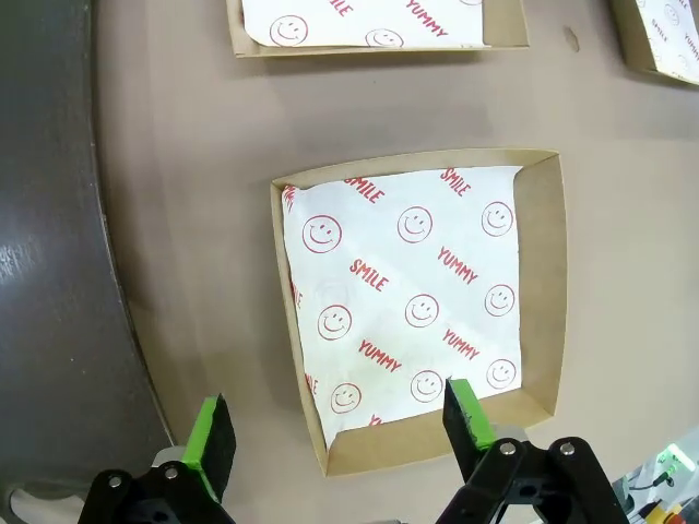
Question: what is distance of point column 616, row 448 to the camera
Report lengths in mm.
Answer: around 254 mm

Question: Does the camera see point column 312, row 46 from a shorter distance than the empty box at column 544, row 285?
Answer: yes

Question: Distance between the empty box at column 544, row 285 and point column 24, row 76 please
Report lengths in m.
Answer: around 0.297 m

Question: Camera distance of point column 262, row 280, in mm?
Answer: around 187 mm

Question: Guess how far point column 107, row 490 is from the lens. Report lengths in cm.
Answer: around 7.6 cm

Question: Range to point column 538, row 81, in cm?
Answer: around 18.5 cm

